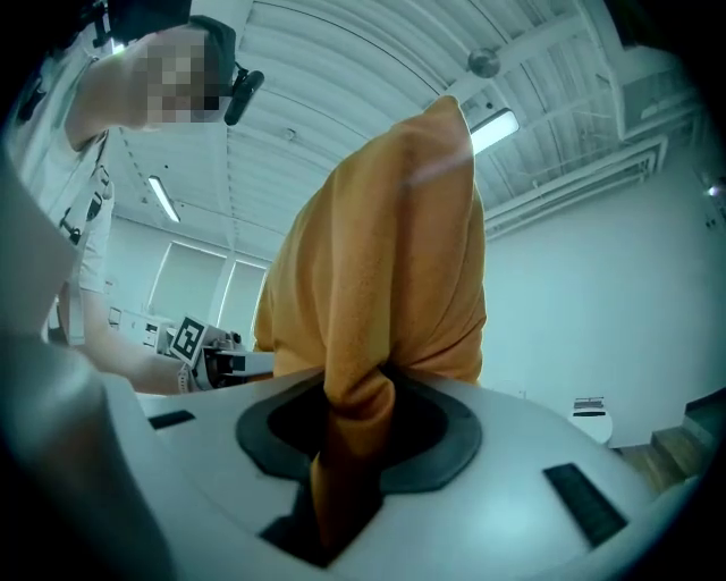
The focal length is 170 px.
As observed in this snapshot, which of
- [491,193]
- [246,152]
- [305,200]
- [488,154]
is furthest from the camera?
[305,200]

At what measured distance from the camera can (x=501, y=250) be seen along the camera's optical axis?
181.3cm

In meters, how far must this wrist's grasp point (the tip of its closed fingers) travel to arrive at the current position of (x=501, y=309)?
2.251

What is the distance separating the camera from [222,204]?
213.5 centimetres

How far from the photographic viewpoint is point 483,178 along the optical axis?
1.522 meters

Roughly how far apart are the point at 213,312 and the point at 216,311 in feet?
0.196

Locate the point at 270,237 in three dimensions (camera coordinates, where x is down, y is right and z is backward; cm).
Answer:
(-99.3, -194.0, -326.6)

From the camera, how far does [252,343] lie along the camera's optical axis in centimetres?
349.8

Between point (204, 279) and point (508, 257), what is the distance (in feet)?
18.925

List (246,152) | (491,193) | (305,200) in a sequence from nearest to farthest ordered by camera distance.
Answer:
(246,152), (491,193), (305,200)

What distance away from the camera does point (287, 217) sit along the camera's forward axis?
8.570 ft

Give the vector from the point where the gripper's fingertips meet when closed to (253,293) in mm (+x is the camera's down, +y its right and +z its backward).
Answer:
(148, -2689, -3684)

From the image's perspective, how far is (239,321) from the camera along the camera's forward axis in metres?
3.476

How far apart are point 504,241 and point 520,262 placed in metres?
0.374

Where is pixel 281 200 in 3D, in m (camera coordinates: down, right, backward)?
(-1.249, -1.197, -2.235)

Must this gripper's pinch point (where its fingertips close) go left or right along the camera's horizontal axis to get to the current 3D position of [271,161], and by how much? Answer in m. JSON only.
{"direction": "left", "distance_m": 1.067}

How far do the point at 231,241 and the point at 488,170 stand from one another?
4593 millimetres

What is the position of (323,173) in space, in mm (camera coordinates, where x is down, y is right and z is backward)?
(-1329, -468, -1795)

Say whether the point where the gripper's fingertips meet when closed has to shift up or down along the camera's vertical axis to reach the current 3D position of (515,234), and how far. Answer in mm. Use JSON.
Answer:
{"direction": "up", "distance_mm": 689}

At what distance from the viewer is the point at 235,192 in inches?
79.88

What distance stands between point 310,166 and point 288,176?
1.132 feet

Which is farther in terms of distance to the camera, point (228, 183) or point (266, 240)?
point (266, 240)

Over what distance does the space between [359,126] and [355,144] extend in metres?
0.202

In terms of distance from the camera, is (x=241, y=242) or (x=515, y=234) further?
(x=241, y=242)

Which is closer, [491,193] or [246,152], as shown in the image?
[246,152]

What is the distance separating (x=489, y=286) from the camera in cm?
186.5

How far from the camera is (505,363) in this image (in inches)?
57.08
